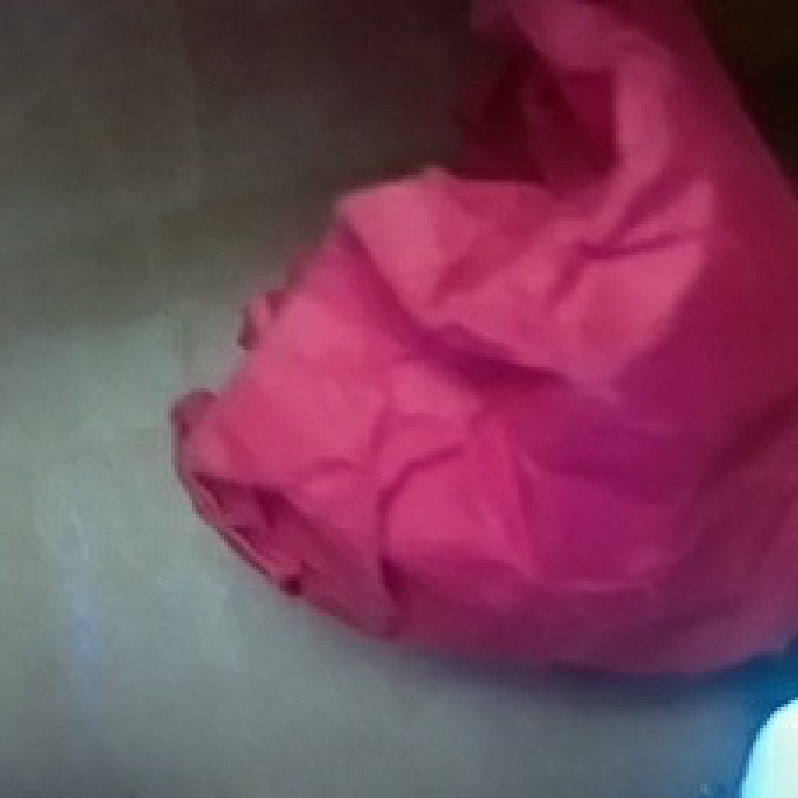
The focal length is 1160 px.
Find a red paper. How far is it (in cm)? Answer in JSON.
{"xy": [558, 414], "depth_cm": 6.7}
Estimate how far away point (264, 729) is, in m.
0.114
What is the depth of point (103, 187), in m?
0.115
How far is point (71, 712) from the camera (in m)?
0.116
